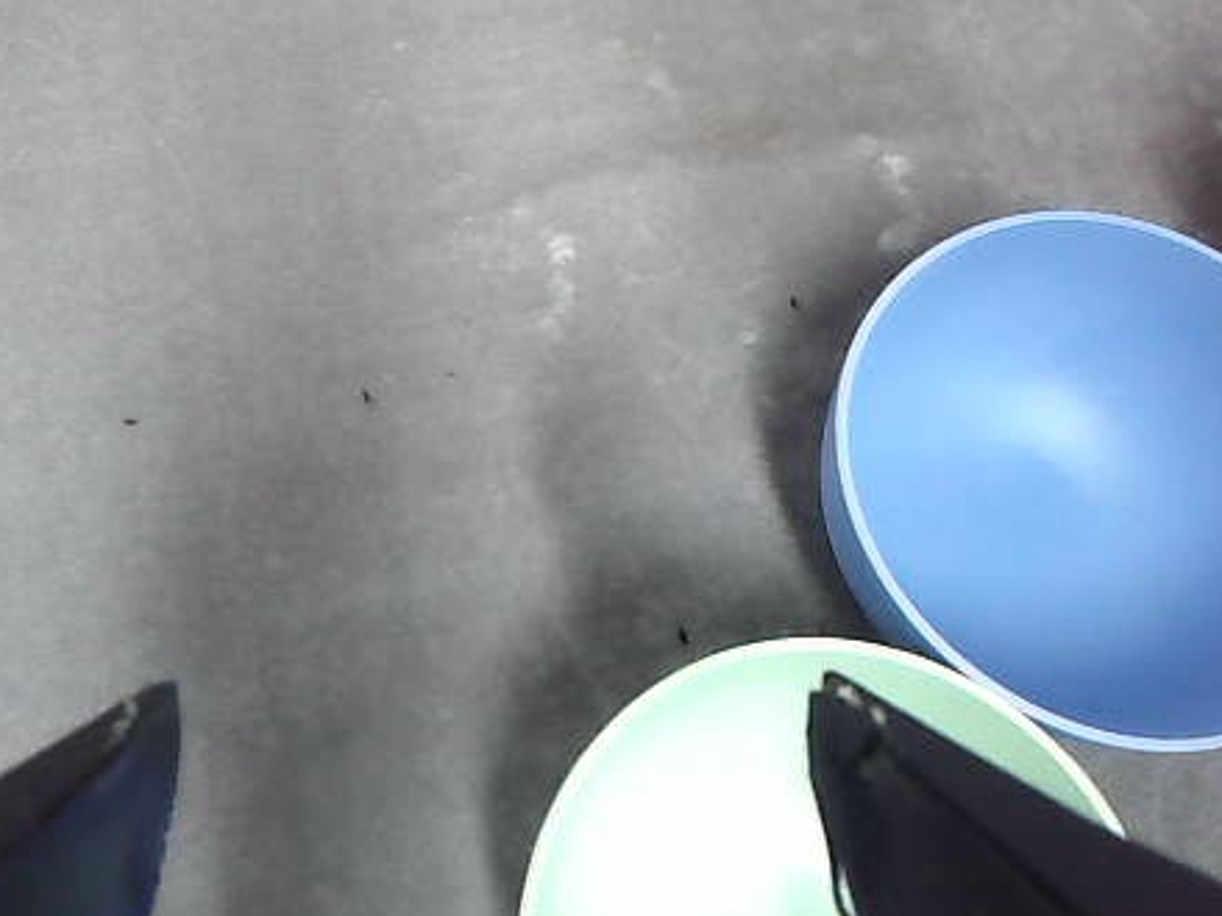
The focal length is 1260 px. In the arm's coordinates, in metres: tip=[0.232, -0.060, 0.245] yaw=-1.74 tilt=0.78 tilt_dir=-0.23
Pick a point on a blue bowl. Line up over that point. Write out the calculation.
Blue bowl: pixel (1103, 477)
Where the gripper would land: (449, 913)
Offset right in the image ≈ 0.200 m
Offset up in the image ≈ 0.124 m
Image right, in the arm's axes = (cos(yaw), sin(yaw)) = (cos(-1.74), sin(-1.74)) = (-0.168, -0.986)
Image up, in the arm's axes = (-sin(yaw), cos(yaw)) = (0.986, -0.168)
Move = offset right × image right + offset up × image up = 0.200 × (-0.168, -0.986) + 0.124 × (0.986, -0.168) = (0.089, -0.218) m
New position = tip + move = (0.232, -0.060) + (0.089, -0.218) = (0.321, -0.278) m
Length of the move = √(0.089² + (-0.218)²) = 0.235 m
Lined up already (within 0.02 m)? 0.235 ≥ 0.02, so no
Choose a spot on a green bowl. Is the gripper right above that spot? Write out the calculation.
Green bowl: pixel (725, 911)
Where the gripper would land: (449, 913)
Offset right in the image ≈ 0.076 m
Offset up in the image ≈ 0.000 m
Image right, in the arm's axes = (cos(yaw), sin(yaw)) = (cos(-1.74), sin(-1.74)) = (-0.168, -0.986)
Image up, in the arm's axes = (-sin(yaw), cos(yaw)) = (0.986, -0.168)
Move = offset right × image right + offset up × image up = 0.076 × (-0.168, -0.986) + 0.000 × (0.986, -0.168) = (-0.013, -0.075) m
New position = tip + move = (0.232, -0.060) + (-0.013, -0.075) = (0.219, -0.135) m
Length of the move = √((-0.013)² + (-0.075)²) = 0.076 m
Lined up (within 0.02 m)? 0.076 ≥ 0.02, so no
